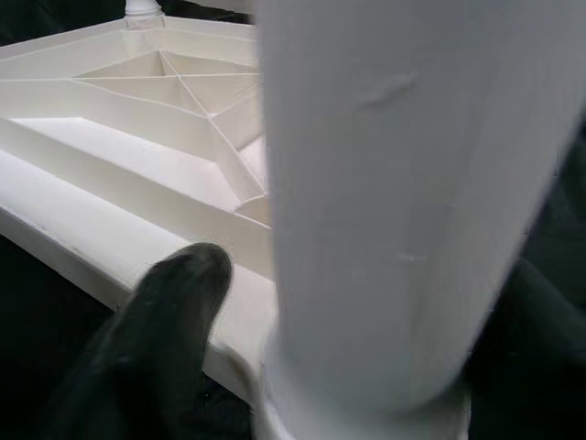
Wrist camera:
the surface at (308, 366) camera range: 7 cm
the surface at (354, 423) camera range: 7 cm
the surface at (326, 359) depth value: 6 cm
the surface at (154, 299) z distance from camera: 7 cm
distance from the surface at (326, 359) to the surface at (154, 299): 3 cm
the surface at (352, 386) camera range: 6 cm
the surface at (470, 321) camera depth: 6 cm
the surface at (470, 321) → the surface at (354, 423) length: 3 cm
